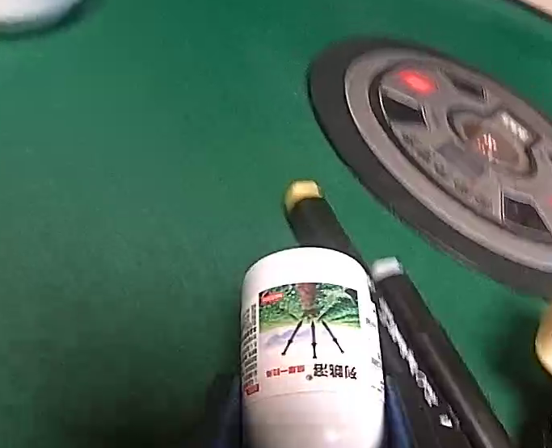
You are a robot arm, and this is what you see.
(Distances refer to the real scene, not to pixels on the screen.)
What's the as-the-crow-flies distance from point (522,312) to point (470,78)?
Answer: ~8.3 in
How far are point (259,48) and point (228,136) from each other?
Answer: ~3.5 in
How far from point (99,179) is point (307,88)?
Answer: ~5.1 in
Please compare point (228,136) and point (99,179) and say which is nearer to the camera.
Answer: point (99,179)
